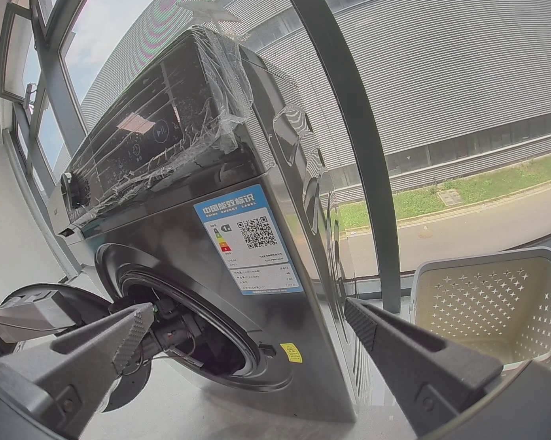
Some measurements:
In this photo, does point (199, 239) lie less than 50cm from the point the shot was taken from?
Yes
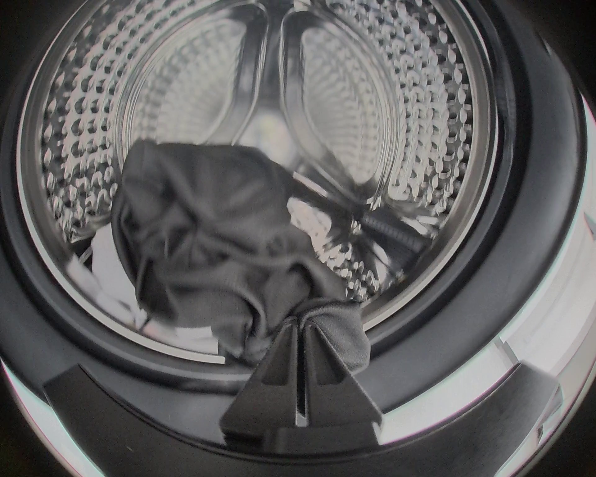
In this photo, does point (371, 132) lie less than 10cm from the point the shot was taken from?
No
